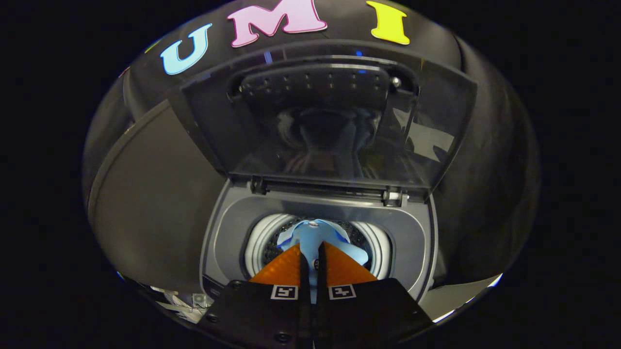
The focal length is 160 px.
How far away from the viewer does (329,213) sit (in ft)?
0.904

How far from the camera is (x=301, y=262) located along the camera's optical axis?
10.7cm

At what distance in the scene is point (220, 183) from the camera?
301 mm

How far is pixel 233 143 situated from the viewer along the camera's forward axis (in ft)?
0.684

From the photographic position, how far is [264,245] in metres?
0.292

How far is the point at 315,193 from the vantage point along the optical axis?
0.264 meters

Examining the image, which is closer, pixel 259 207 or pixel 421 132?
pixel 421 132

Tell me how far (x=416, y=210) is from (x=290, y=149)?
23.4 centimetres

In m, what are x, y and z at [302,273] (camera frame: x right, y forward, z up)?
(-0.009, 0.091, -0.078)

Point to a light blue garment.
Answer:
[313, 232]

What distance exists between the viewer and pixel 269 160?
22.7 cm

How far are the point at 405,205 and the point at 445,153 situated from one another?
119mm

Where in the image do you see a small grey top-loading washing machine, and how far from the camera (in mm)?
[417,232], 202 mm

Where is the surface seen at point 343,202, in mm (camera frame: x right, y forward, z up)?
(46, 249, -47)

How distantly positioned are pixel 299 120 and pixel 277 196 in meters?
0.161

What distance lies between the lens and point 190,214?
211 mm

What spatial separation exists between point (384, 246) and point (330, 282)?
0.777 feet

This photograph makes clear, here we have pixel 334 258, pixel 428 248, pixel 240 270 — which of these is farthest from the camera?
pixel 240 270

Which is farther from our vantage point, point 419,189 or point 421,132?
point 419,189
